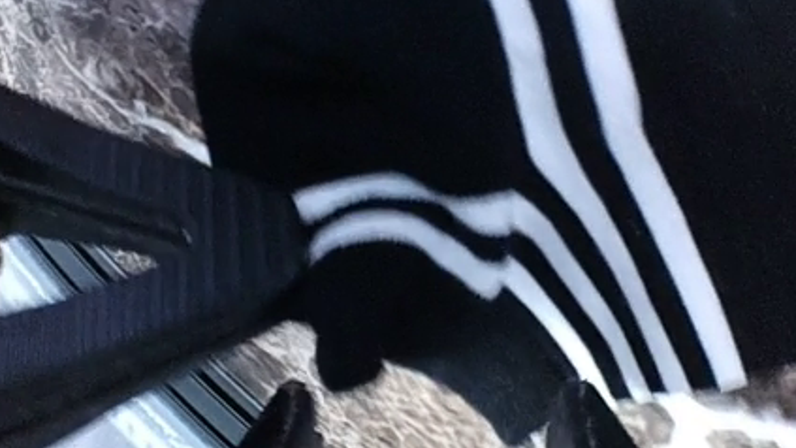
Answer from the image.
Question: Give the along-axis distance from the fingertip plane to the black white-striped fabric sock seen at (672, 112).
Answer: About 2.0 centimeters, forward only.

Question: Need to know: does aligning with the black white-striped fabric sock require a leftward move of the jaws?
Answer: Nope

